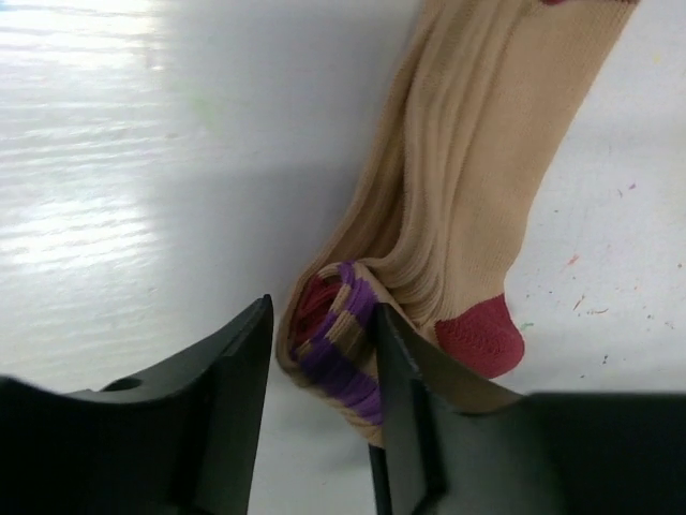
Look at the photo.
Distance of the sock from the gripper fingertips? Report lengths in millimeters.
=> Straight-line range from the fingertips to the sock: 100mm.
